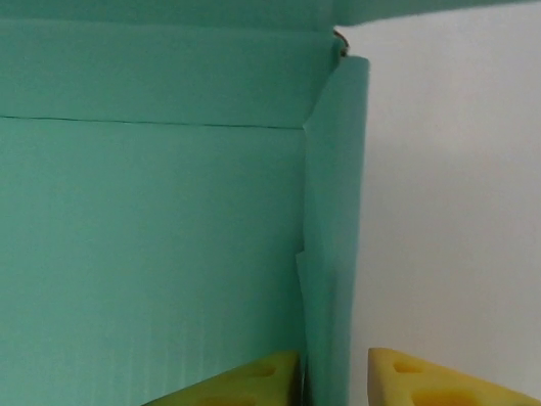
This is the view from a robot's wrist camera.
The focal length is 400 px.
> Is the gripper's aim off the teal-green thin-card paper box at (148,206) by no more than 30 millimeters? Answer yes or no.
no
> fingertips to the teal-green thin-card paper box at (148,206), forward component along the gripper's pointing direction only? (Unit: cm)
about 3.9 centimeters
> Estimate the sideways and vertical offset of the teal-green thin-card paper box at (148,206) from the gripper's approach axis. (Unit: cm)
5.5 centimeters left, 2.5 centimeters up
